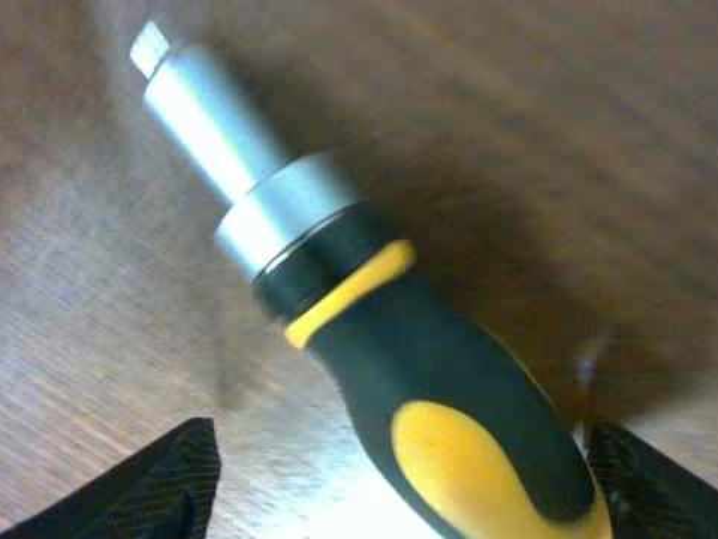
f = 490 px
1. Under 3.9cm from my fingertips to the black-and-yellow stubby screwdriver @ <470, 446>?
yes
